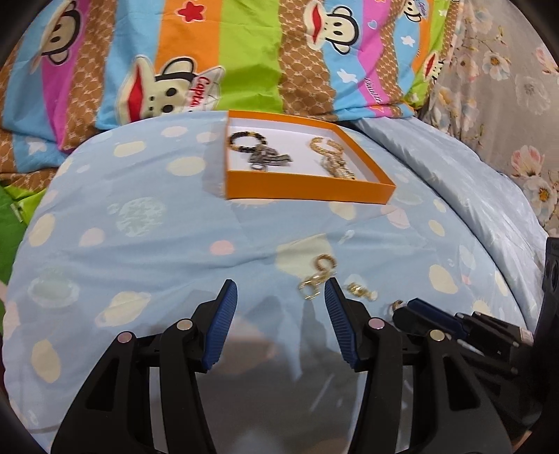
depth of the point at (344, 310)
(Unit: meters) 0.088
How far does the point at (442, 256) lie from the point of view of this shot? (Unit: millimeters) 215
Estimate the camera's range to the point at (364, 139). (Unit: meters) 0.452
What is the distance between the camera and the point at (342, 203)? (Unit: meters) 0.238
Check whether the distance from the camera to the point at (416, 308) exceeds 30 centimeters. No.
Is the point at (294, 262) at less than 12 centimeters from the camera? No.
